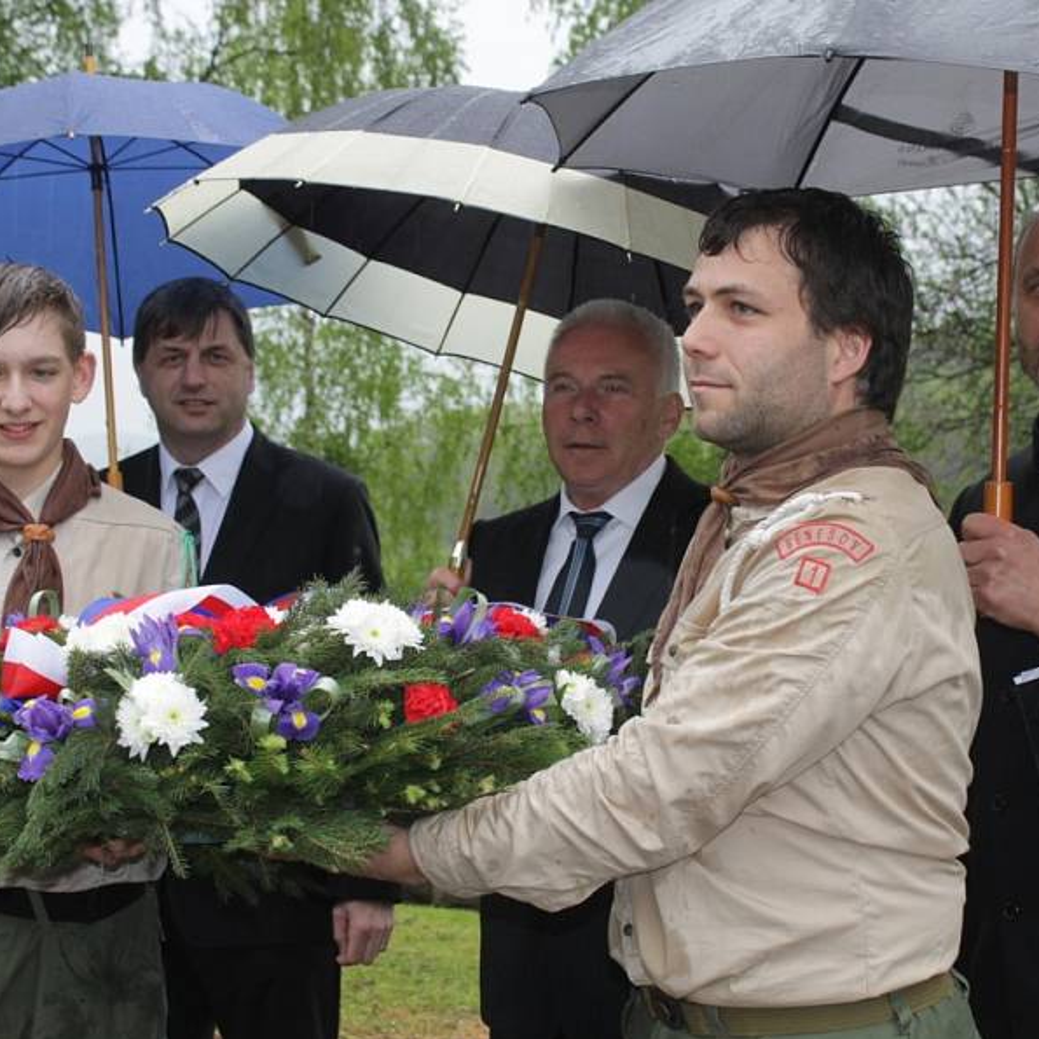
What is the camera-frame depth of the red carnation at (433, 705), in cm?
272.5
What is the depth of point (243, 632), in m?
2.82
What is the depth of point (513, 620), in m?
3.25
